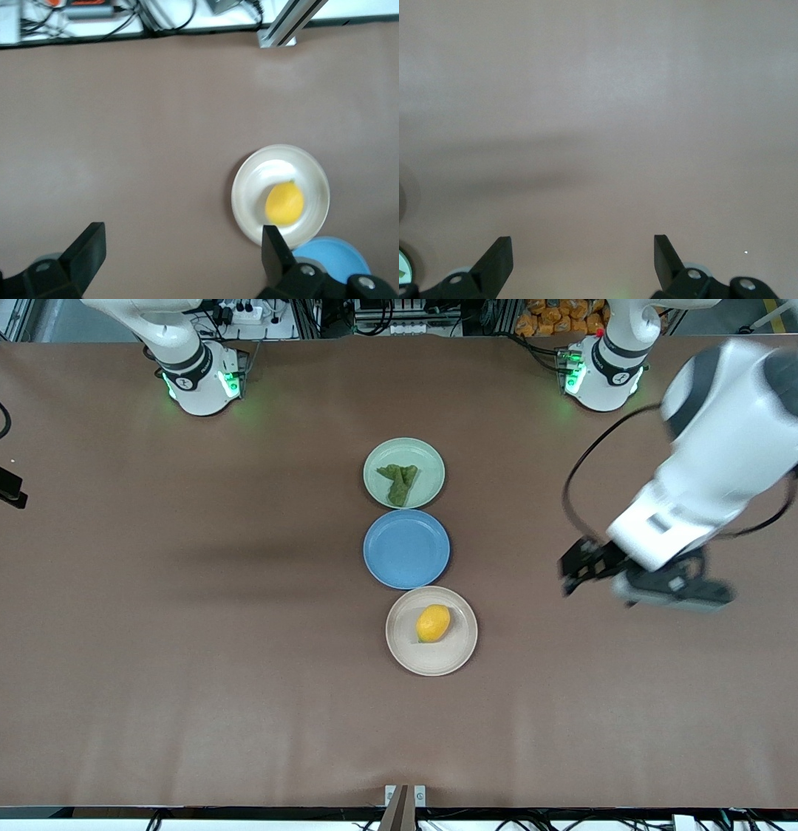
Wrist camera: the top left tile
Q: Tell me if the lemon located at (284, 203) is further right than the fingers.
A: yes
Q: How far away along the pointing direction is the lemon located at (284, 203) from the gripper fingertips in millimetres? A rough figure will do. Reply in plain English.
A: Looking down the gripper's axis, the fingertips are behind the lemon located at (284, 203) by 310 mm.
